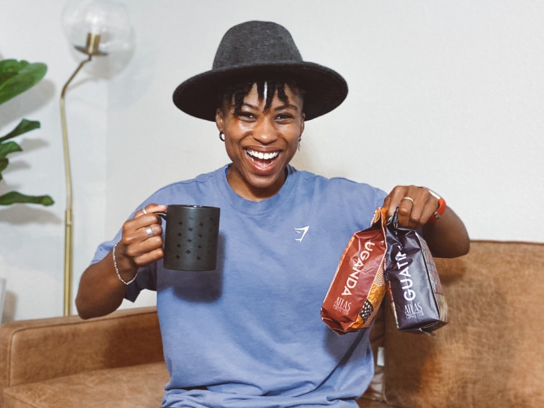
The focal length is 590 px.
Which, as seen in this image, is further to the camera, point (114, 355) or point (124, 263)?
point (114, 355)

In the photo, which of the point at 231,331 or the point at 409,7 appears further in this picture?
the point at 409,7

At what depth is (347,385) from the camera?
1.10 metres

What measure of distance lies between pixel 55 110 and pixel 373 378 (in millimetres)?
1784

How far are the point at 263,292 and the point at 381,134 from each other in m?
0.76

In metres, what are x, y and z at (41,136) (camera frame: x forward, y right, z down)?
(2.48, -0.97, -0.28)

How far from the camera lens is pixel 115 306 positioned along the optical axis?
3.66ft

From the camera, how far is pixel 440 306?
0.89m

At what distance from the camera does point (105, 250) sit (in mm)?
1119

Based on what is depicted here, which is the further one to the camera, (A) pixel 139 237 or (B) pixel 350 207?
(B) pixel 350 207

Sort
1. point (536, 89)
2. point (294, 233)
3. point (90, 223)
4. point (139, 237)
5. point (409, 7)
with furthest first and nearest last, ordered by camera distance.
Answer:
point (90, 223), point (409, 7), point (536, 89), point (294, 233), point (139, 237)

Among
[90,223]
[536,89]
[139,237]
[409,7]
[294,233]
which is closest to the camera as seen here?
[139,237]

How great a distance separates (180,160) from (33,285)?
84 centimetres

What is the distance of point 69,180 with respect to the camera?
2.41 meters

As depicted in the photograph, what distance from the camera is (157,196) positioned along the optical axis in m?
1.18

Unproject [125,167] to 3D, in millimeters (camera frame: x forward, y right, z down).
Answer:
(2617, -652, -164)

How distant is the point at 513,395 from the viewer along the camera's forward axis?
1.21 metres

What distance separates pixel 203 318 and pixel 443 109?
855mm

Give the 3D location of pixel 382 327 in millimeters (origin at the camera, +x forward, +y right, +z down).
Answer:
(1523, 285, 318)

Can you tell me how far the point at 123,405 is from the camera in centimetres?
141

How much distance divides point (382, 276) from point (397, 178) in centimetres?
75

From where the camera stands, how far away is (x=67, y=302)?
2.35 metres

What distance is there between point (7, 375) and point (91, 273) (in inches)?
26.6
